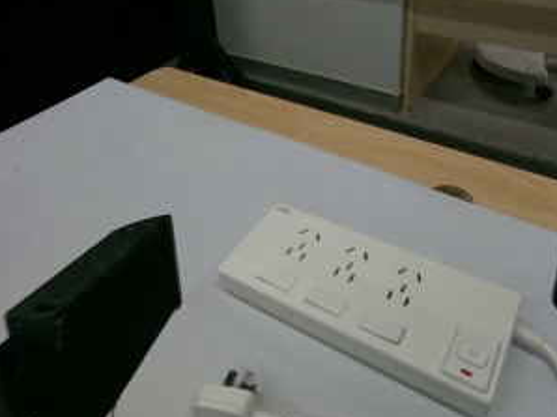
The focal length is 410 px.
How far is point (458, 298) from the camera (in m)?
0.28
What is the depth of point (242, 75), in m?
1.63
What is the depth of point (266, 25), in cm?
171.3
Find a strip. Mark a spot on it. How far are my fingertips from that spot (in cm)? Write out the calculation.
Where the fingertips would meet: pixel (362, 225), depth ~ 11.2 cm
Strip: pixel (374, 305), depth ~ 28.5 cm
Forward = object depth - fingertip depth = 28.5 - 11.2 = 17.3 cm
Right of the fingertips ~ 2.2 cm
Down from the fingertips ~ 6.6 cm
Total distance = sqrt(forward**2 + right**2 + down**2) = sqrt(17.3**2 + 2.2**2 + 6.6**2) = 18.6 cm
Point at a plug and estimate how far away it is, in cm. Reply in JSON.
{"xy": [225, 401], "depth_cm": 23.6}
